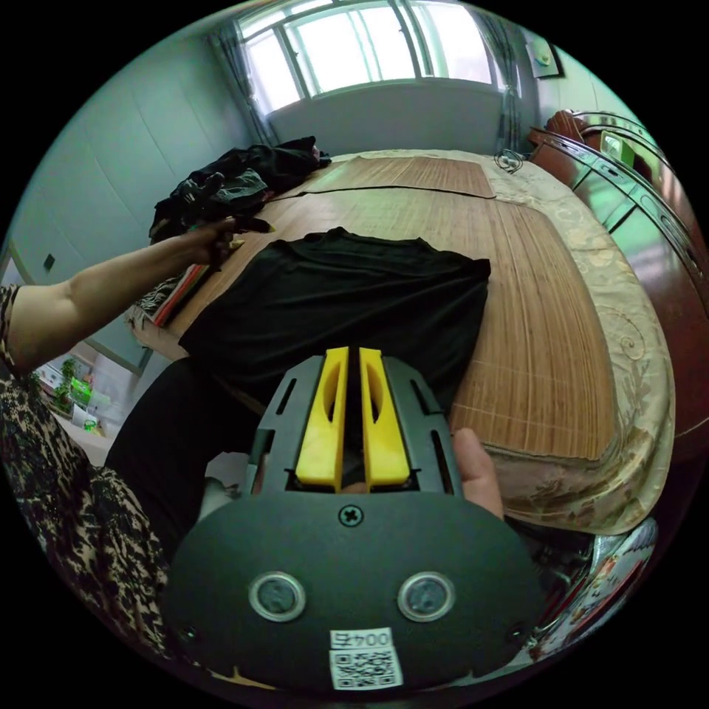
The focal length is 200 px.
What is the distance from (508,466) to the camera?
214 mm

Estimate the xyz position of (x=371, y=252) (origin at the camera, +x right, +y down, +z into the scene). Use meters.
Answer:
(0.036, -0.253, 0.453)

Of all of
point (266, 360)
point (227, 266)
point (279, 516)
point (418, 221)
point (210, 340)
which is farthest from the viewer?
point (227, 266)

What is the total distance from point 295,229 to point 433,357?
64.7cm

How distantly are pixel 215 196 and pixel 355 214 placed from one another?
2.644 feet

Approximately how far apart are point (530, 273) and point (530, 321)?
0.524ft

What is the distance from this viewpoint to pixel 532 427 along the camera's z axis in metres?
0.218

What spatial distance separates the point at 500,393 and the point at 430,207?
62.2cm

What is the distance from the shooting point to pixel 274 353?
357mm

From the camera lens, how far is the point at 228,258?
2.075ft

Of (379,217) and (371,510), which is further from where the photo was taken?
(379,217)

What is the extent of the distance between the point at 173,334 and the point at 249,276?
1.054 feet

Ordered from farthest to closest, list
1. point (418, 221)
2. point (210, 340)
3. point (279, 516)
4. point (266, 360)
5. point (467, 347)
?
point (418, 221), point (210, 340), point (266, 360), point (467, 347), point (279, 516)

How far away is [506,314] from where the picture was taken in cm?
31.6

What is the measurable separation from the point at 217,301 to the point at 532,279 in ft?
2.565

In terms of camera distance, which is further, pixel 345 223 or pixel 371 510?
pixel 345 223

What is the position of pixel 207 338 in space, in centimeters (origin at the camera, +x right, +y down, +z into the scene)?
(-36.2, -4.9, 41.8)

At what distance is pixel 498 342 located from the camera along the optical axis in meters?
0.296

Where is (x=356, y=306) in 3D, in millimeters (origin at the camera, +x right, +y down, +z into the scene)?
(-1, -99, 375)

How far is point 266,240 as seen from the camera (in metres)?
0.625

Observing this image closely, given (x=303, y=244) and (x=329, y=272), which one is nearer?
(x=329, y=272)

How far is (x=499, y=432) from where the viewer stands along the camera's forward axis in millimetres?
231

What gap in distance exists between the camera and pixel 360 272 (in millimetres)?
416
